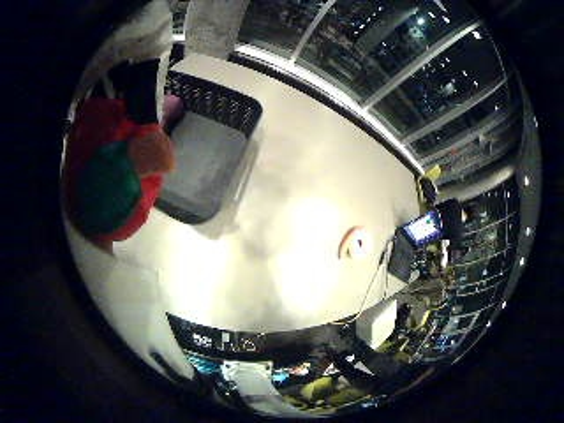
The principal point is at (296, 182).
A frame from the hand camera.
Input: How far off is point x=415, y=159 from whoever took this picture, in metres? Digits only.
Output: 2.350
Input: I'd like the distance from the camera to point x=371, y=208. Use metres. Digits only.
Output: 0.552
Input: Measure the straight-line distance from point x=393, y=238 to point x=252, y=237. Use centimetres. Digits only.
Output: 69.0
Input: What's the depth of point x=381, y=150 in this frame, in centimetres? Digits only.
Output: 80.1
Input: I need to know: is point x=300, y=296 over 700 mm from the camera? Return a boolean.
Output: false
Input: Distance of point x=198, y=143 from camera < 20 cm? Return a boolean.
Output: false
